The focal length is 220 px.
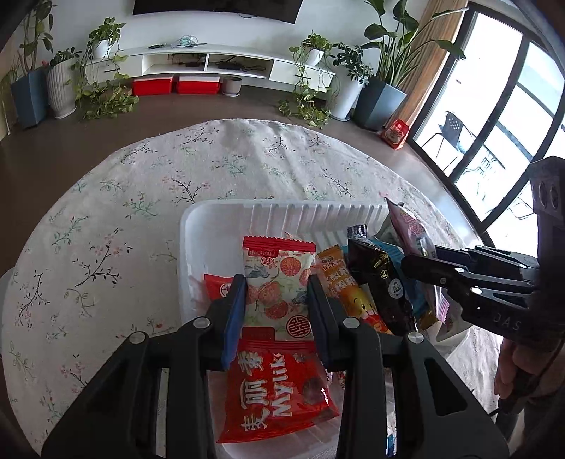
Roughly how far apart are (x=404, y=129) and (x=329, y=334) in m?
2.234

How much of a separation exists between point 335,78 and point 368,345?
204.2 centimetres

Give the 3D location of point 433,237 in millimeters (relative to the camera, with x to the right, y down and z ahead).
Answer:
(260, 17, 290)

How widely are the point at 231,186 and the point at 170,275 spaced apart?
120 millimetres

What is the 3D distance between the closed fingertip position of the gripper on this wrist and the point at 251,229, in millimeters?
74

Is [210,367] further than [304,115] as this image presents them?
No

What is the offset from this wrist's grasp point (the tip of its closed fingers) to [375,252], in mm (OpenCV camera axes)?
(74, -15, 19)

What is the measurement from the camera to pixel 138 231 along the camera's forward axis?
0.171m

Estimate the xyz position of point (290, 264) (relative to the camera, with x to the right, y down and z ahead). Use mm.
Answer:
(9, 21, 121)

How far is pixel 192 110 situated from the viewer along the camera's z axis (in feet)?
4.208

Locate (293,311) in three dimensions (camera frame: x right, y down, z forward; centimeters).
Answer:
(0.9, 4.5, 10.9)

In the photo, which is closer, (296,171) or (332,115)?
(296,171)

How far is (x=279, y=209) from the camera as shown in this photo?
193 mm

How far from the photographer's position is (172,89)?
141.1 cm

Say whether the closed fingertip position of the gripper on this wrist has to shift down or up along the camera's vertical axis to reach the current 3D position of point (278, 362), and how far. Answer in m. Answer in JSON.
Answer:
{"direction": "down", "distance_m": 0.039}

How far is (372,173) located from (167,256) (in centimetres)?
33.9

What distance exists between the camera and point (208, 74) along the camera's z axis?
4.541 ft

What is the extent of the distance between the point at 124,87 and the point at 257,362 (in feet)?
6.210

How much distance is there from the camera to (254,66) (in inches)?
58.09

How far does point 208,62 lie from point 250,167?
1.716 m

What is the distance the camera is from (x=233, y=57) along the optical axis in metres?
1.394

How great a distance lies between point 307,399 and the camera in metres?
0.094

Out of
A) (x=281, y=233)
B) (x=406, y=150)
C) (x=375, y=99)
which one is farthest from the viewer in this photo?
(x=406, y=150)

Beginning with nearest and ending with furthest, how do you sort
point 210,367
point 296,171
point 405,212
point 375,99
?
point 210,367, point 405,212, point 296,171, point 375,99

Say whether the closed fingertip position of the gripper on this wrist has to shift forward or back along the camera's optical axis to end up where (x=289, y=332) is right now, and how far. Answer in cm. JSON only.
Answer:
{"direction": "back", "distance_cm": 2.4}

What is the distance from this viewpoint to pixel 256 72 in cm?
144.0

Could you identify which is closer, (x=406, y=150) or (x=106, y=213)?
(x=106, y=213)
